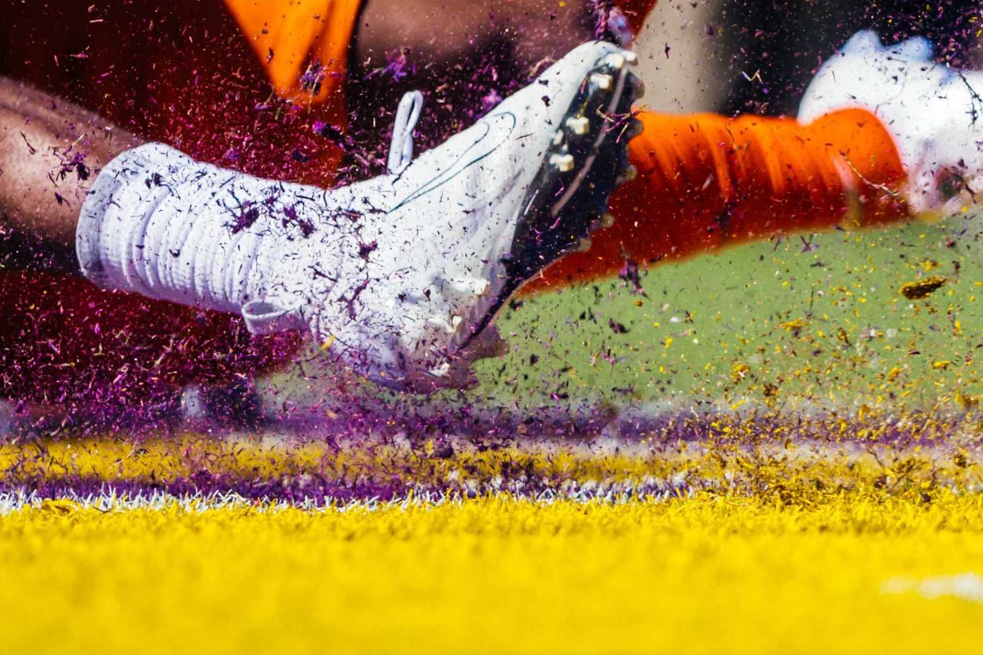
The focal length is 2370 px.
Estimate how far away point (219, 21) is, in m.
1.649
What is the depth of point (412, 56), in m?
1.644
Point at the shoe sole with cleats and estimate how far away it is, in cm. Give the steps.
Position in the image: (574, 178)
Edge pixels: (462, 347), (634, 59)
Span in pixels = sqrt((634 - 462)^2 + (347 - 59)^2) = 335 px
Physical span ≈ 19.8 cm
Depth = focal length * physical span / span in pixels = 2370 * 19.8 / 335 = 140.1 cm
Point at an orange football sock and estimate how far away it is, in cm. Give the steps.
Position in the image: (740, 185)
Edge pixels: (531, 284), (896, 149)
Span in pixels = sqrt((896 - 531)^2 + (284 - 149)^2) = 389 px
Physical span ≈ 28.8 cm
Depth = focal length * physical span / span in pixels = 2370 * 28.8 / 389 = 175.5 cm
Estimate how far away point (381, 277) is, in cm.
134.2
